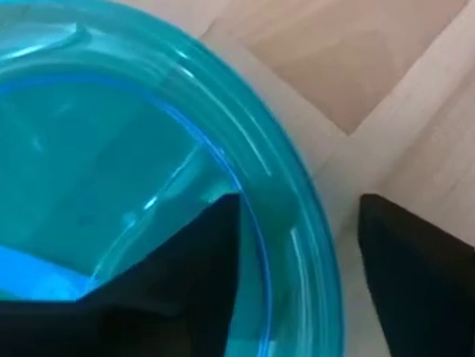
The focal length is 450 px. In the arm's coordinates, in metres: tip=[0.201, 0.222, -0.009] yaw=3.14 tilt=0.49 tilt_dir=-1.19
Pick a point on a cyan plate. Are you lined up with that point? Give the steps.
Cyan plate: at (47, 170)
Going straight down, the gripper lands at: (298, 211)
Gap right in the image: about -0.074 m
Gap up in the image: about 0.011 m
Image right, in the arm's axes = (cos(yaw), sin(yaw)) = (cos(3.14), sin(3.14)) = (-1.000, 0.002)
Image up, in the arm's axes = (-sin(yaw), cos(yaw)) = (-0.002, -1.000)
Move = gap right * image right + gap up * image up = -0.074 * (-1.000, 0.002) + 0.011 * (-0.002, -1.000) = (0.074, -0.011) m
New position = tip + move = (0.201, 0.222) + (0.074, -0.011) = (0.275, 0.211) m
Distance to move = sqrt(0.074^2 + (-0.011)^2) = 0.075 m
Lined up (within 0.02 m)? 0.075 >= 0.02, so no
